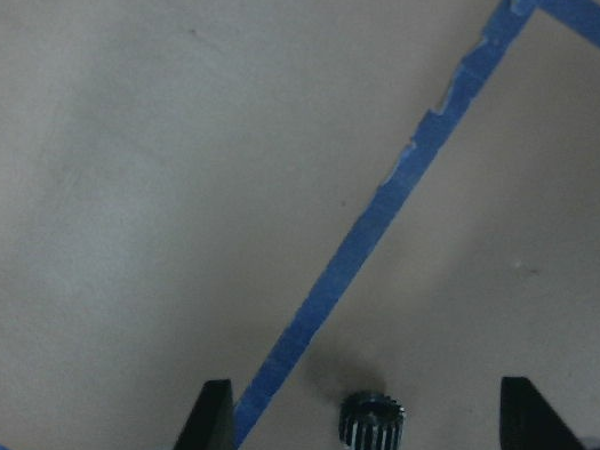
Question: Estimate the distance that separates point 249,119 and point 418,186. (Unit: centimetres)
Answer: 5.8 cm.

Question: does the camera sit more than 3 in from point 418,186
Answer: Yes.

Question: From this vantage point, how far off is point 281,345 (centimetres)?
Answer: 19.1 cm.

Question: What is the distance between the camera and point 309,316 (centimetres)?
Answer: 18.7 cm.

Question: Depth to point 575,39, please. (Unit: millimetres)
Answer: 152 mm.

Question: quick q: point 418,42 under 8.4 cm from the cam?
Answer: No.

